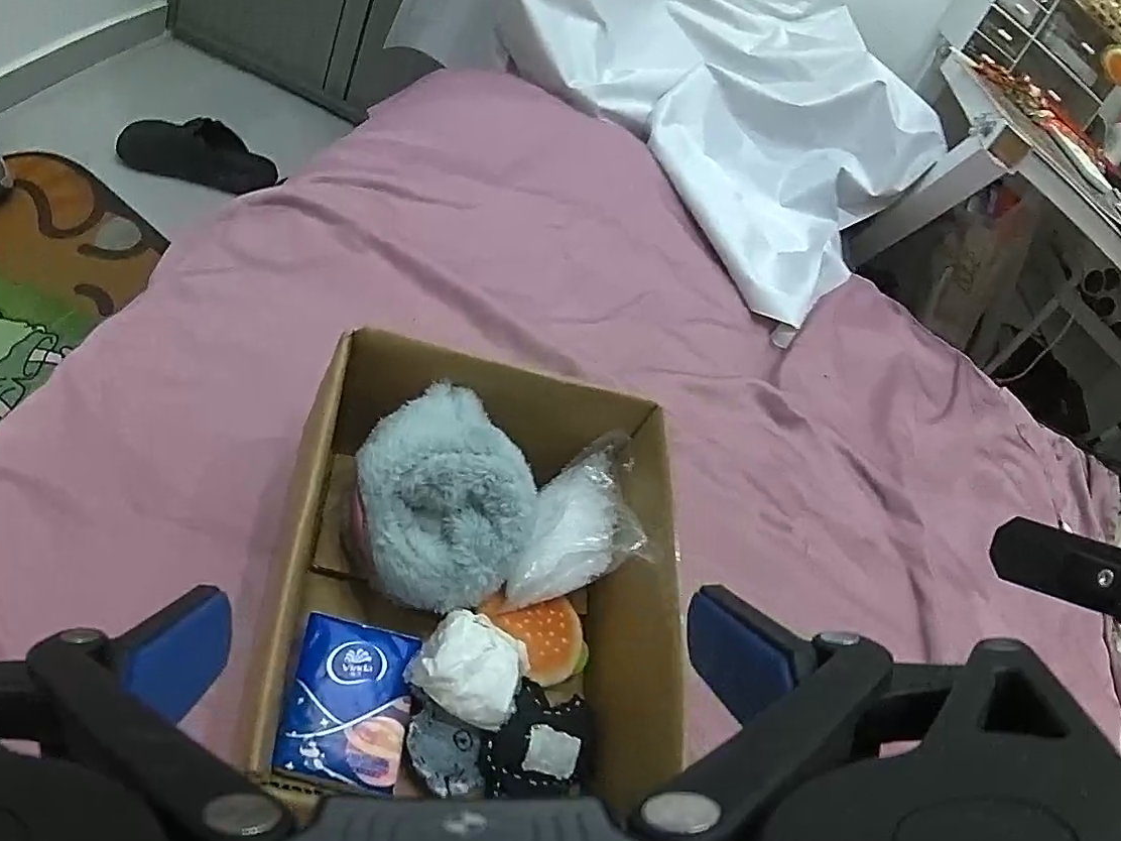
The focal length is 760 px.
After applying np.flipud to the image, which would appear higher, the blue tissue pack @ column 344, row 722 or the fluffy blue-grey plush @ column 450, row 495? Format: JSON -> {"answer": "the blue tissue pack"}
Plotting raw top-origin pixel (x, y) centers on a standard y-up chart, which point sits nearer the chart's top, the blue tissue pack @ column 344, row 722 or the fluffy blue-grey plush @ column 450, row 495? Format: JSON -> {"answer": "the blue tissue pack"}
